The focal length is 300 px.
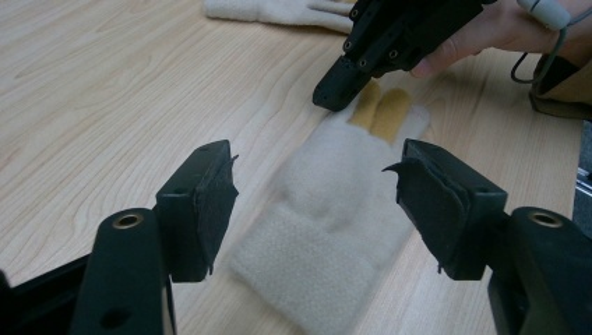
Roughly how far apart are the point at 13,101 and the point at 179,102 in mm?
122

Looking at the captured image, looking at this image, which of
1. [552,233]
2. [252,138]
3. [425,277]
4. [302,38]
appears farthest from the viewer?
[302,38]

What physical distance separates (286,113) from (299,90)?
0.03 metres

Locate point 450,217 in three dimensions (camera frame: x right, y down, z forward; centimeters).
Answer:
(4.1, 1.3, 8.0)

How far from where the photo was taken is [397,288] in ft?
0.60

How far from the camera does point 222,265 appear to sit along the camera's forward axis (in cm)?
18.1

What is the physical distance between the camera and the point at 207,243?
8.1cm

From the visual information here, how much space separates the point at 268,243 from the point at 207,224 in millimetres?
95

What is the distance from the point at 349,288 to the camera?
167 millimetres

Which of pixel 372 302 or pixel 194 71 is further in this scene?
pixel 194 71

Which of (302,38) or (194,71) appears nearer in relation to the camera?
(194,71)

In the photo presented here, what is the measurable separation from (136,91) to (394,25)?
0.657 ft

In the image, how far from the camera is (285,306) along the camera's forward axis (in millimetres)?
160

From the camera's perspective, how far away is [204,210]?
0.259ft

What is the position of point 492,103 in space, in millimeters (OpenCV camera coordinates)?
(177, -58, 272)

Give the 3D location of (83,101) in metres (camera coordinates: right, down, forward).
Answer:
(-0.166, -0.052, 0.234)

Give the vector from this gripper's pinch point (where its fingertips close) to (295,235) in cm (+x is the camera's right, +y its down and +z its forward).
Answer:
(-1.0, 3.7, 6.2)

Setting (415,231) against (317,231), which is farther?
(415,231)

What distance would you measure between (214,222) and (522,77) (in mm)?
338

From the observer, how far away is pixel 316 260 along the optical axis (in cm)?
17.0

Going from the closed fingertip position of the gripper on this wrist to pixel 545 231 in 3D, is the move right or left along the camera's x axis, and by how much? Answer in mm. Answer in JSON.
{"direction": "right", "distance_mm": 44}

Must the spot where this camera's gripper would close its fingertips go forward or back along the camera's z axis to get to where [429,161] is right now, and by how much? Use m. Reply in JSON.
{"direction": "back", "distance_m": 0.020}

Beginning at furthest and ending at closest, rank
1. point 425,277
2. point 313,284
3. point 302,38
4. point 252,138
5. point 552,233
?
point 302,38
point 252,138
point 425,277
point 313,284
point 552,233

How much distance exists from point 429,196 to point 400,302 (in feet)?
0.39

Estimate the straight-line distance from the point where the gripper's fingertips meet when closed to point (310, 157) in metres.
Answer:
0.08

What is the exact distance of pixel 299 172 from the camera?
0.18m

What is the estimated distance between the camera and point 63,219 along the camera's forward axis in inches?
7.33
